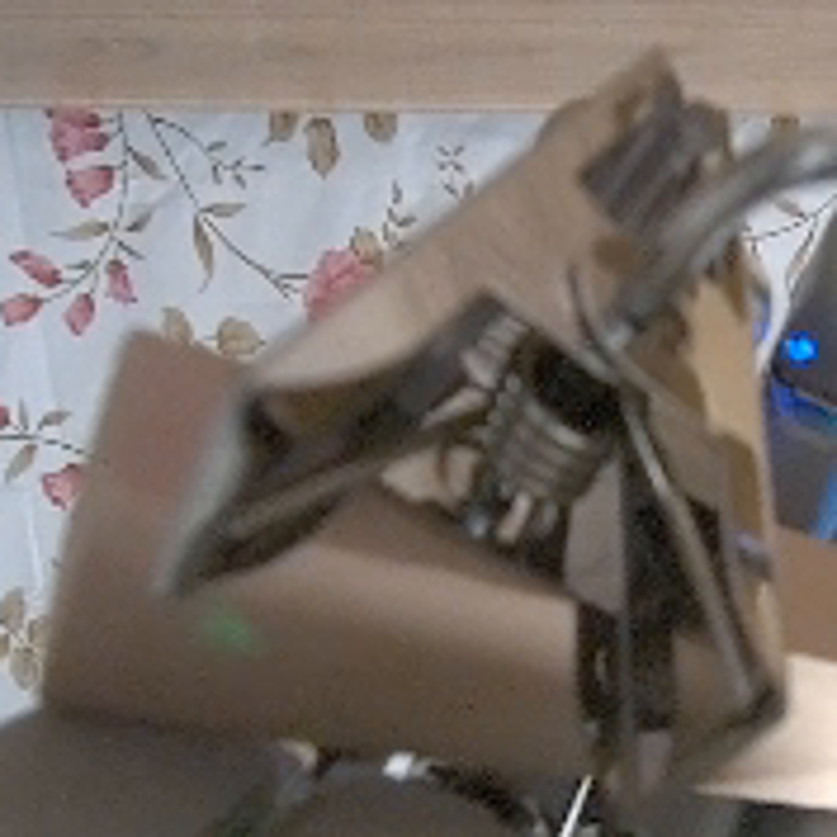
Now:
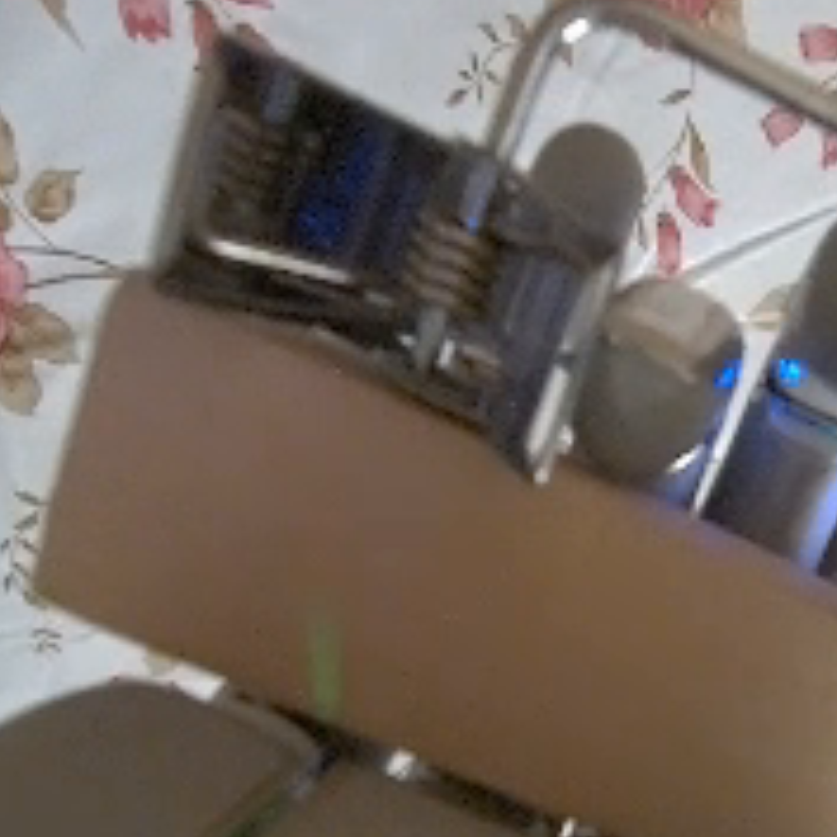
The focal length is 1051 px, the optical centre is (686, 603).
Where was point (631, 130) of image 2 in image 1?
out of view
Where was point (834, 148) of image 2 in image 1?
out of view
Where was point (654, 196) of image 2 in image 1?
out of view
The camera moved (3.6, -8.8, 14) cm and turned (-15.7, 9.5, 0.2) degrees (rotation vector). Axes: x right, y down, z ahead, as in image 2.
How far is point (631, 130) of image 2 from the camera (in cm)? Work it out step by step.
Same point in image 1: out of view, so can't triangulate
Estimated depth ≈ 41.6 cm
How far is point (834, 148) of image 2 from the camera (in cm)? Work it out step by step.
Same point in image 1: out of view, so can't triangulate
Estimated depth ≈ 43.3 cm
